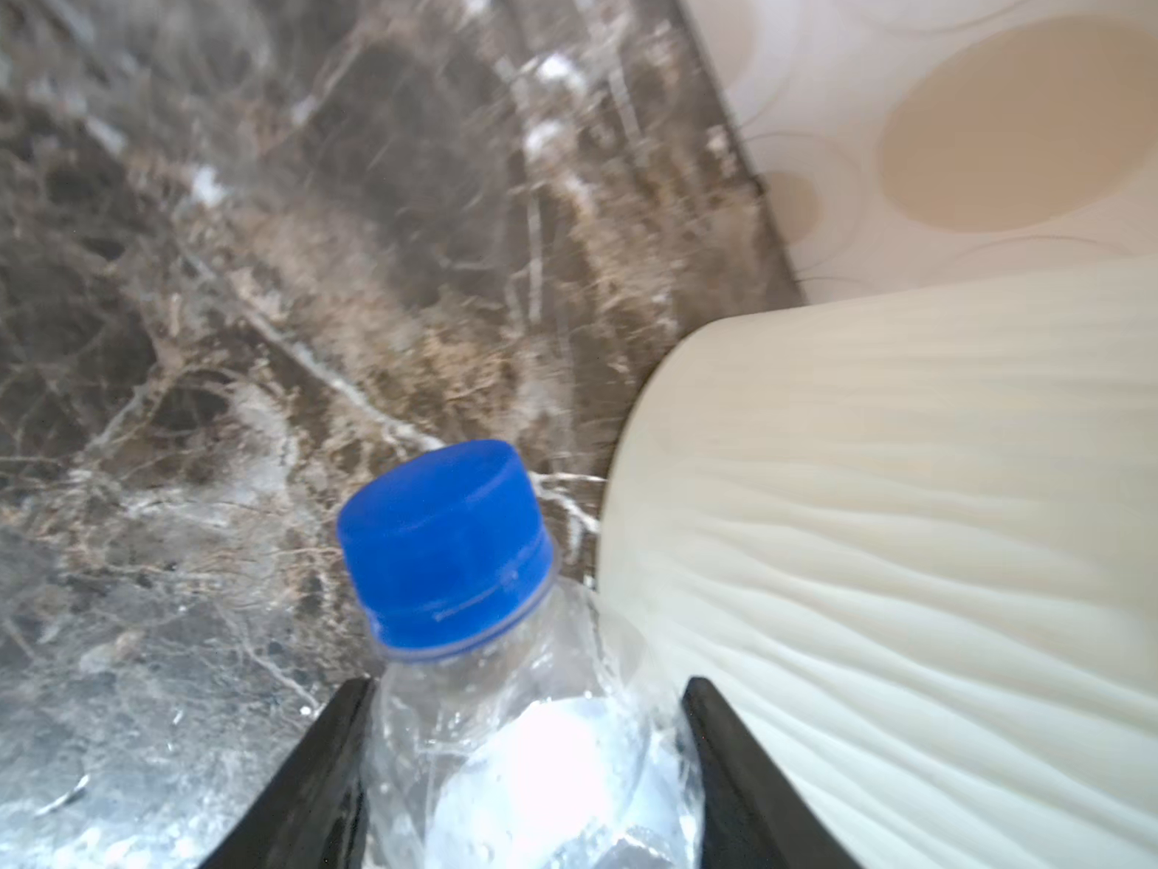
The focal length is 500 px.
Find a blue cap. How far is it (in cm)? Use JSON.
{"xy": [449, 550], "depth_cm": 6.7}
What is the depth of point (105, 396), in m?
0.11
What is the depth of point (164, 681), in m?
0.13
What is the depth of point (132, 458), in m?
0.12
